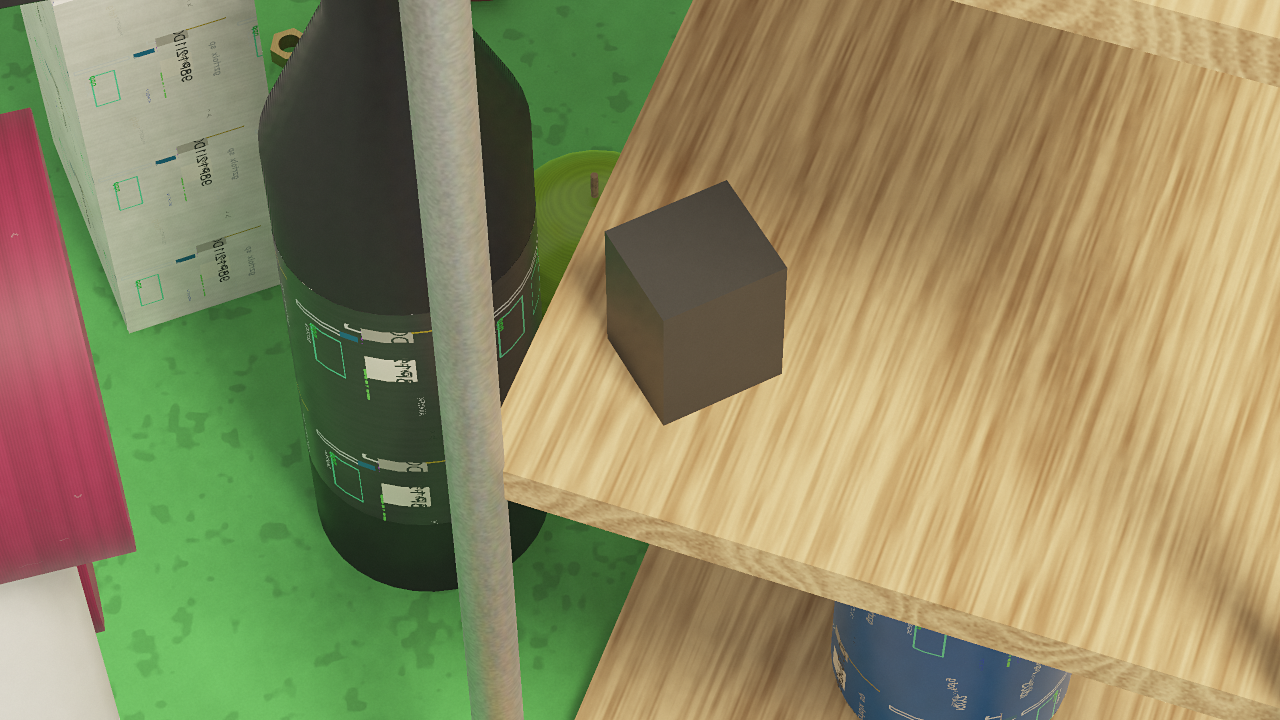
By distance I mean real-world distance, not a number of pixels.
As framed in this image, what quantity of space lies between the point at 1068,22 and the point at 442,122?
0.143 m

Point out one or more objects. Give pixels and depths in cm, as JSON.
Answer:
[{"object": "block", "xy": [695, 301], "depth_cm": 75.2}]

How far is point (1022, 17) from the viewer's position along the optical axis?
58.5 cm

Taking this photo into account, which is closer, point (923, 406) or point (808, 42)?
point (923, 406)

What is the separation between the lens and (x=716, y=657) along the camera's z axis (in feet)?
3.280

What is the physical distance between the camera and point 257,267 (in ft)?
3.563

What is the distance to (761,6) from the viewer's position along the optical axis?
2.828ft

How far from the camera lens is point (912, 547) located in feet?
2.508

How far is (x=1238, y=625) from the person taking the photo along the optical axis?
75.2 cm

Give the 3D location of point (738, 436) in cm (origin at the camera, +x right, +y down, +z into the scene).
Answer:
(2.4, 1.9, 78.3)

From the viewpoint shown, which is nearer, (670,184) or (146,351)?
(670,184)

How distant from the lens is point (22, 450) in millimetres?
476

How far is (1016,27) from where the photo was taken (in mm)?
857

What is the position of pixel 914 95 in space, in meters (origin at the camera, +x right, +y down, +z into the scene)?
(0.072, -0.069, 0.844)

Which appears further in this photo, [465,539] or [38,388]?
[465,539]

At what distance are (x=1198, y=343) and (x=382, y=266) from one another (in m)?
0.228

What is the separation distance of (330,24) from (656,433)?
0.150 metres

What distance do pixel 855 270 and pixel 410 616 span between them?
0.268 m
